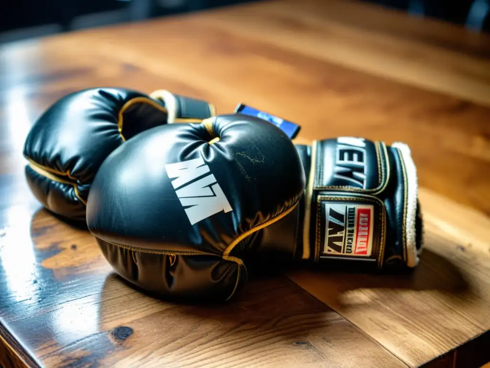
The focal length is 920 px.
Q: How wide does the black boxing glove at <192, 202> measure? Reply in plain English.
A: About 15 centimetres.
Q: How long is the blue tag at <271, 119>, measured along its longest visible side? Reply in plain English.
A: Looks like 7 centimetres.
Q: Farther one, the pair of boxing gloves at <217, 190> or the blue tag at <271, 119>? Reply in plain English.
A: The blue tag sits farther back.
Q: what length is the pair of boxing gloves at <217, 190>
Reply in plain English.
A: Maybe 34 centimetres.
